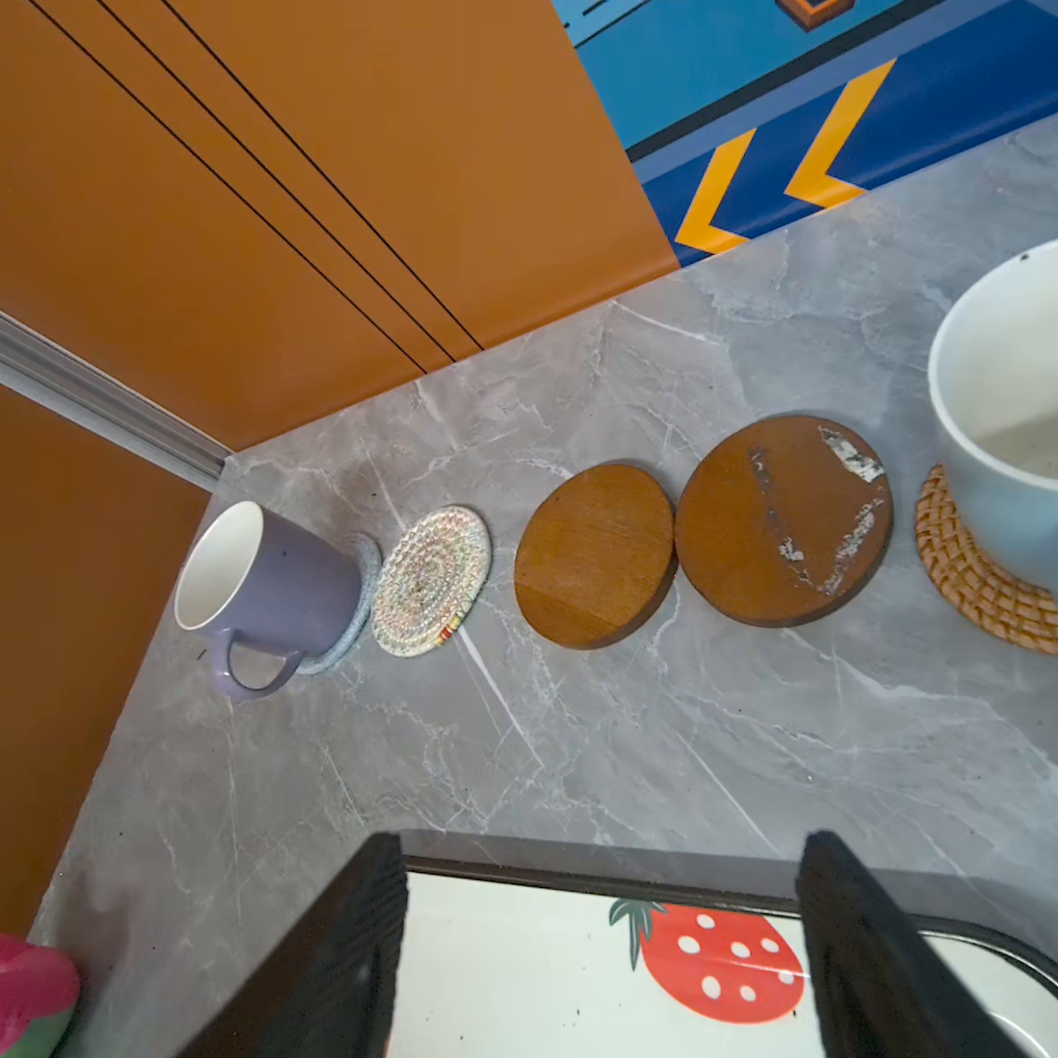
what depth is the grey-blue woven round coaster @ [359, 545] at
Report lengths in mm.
488 millimetres.

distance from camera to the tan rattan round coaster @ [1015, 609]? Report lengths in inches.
9.5 inches.

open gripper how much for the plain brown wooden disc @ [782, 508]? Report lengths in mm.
107 millimetres.

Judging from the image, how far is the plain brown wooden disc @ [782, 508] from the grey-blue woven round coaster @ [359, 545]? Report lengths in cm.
34.4 centimetres.

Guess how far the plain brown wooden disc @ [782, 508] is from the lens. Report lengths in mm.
305 millimetres.

